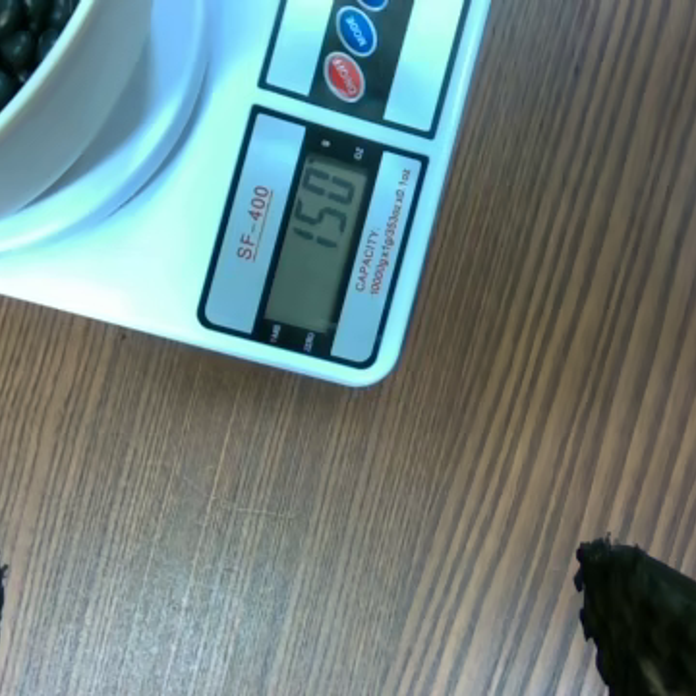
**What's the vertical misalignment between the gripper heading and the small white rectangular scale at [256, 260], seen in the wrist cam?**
Up: 1.4 cm.

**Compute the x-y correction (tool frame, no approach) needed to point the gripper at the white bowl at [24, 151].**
Left: 5.2 cm, up: 5.4 cm.

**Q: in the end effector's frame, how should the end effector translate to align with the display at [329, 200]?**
Right: 0.7 cm, up: 3.0 cm.

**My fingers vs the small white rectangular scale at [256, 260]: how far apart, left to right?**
Left: 1.5 cm.

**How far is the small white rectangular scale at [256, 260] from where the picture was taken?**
18.7 cm.

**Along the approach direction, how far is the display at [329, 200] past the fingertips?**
11.8 cm.

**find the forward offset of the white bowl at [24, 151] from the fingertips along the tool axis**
4.9 cm.

